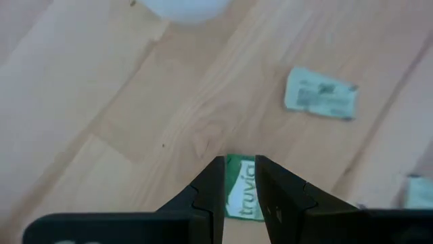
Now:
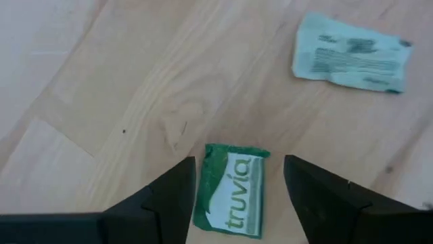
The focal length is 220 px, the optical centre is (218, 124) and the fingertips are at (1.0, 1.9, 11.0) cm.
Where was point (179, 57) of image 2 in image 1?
[204, 93]
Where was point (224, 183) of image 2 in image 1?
[239, 182]
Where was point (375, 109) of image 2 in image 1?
[338, 130]
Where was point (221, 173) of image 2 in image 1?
[236, 175]
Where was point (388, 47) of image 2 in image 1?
[343, 90]
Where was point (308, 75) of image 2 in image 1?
[294, 107]
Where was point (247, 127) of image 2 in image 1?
[254, 142]
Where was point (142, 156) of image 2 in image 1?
[176, 164]
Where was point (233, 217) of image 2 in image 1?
[245, 207]
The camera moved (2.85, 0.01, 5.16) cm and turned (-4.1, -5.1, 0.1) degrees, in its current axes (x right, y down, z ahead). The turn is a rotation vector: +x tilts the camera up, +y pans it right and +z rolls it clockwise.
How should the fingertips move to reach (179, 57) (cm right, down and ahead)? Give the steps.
In image 1: (204, 93)
Lens distortion: small
Corrected for the turn = (204, 93) rotated by (4.1, 5.1, -0.1) degrees = (223, 77)
Shift in x = 223 − 179 = 44 px
Pixels from centre = 223 − 218 = 5 px
Depth = (focal length × move right − pixels from centre × move ahead) / shift = (220 × 2.85 − 5 × 5.16) / 44 = (627 − 25.8) / 44 = 601.2 / 44 = 13.7 cm
Right of the camera = (x − centre x) × depth / focal length = (179 − 218) × 13.7 / 220 = -2.4 cm
Down from the camera = (y − centre y) × depth / focal length = (57 − 124) × 13.7 / 220 = -4.2 cm
From the fingertips = (right, down, depth) − fingertips = (-2.4, -4.2, 13.7) − (1.0, 1.9, 11.0) = (-3.4, -6.1, 2.7) cm
Between the fingers? no
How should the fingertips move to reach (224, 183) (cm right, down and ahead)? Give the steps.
In image 1: (239, 182)
Lens distortion: small
Corrected for the turn = (239, 182) rotated by (4.1, 5.1, -0.1) degrees = (259, 166)
Shift in x = 259 − 224 = 35 px
Pixels from centre = 259 − 218 = 41 px
Depth = (focal length × move right − pixels from centre × move ahead) / shift = (220 × 2.85 − 41 × 5.16) / 35 = (627 − 211.56) / 35 = 415.44 / 35 = 11.9 cm
Right of the camera = (x − centre x) × depth / focal length = (224 − 218) × 11.9 / 220 = 0.3 cm
Down from the camera = (y − centre y) × depth / focal length = (183 − 124) × 11.9 / 220 = 3.2 cm
From the fingertips = (right, down, depth) − fingertips = (0.3, 3.2, 11.9) − (1.0, 1.9, 11.0) = (-0.7, 1.3, 0.9) cm
Between the fingers? maybe
